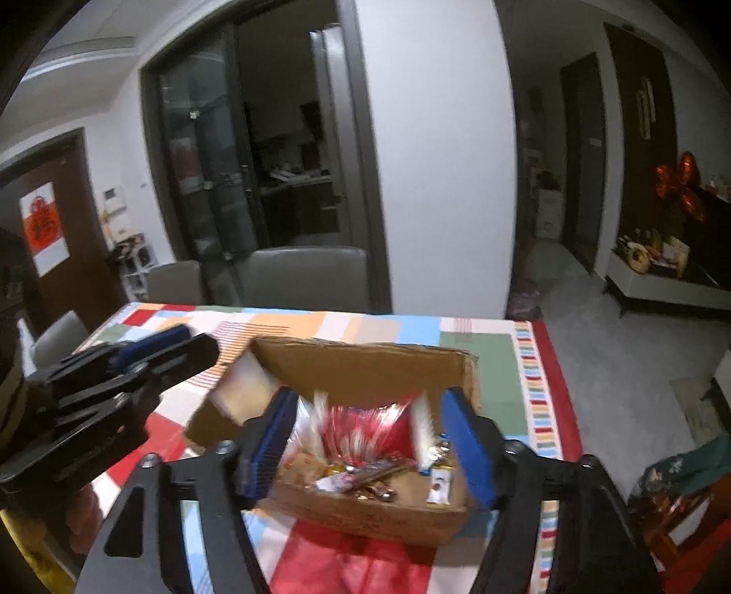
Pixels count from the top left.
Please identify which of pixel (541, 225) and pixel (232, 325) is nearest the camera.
pixel (232, 325)
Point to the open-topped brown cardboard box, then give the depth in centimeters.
(366, 366), 27.9 centimetres
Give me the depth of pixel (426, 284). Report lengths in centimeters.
139.1
